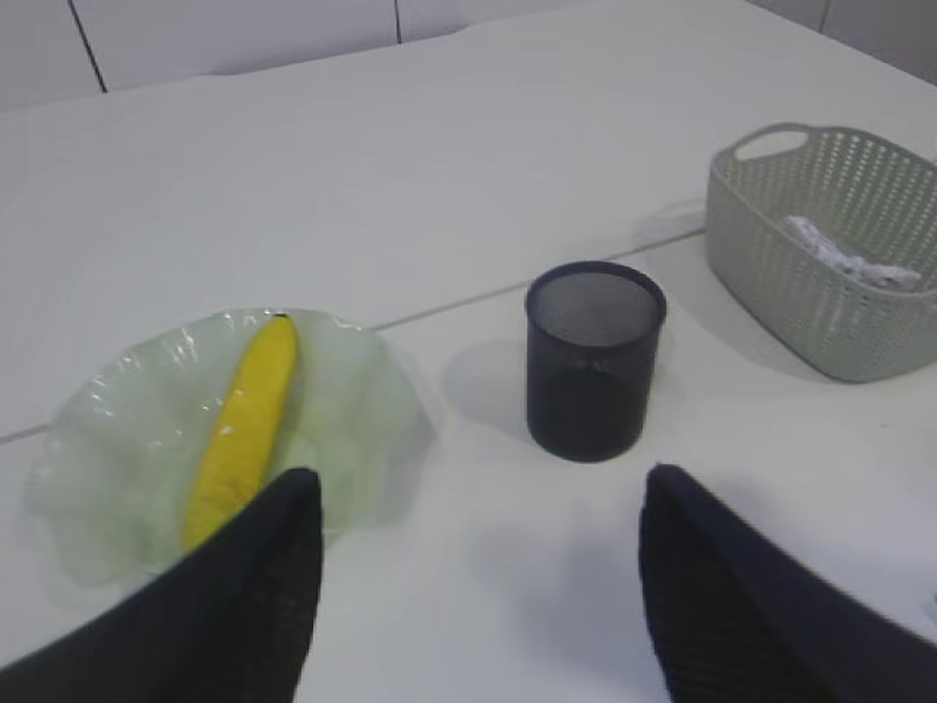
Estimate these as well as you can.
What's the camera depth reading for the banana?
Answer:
Approximately 0.419 meters.
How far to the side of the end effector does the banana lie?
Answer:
0.141 meters to the left.
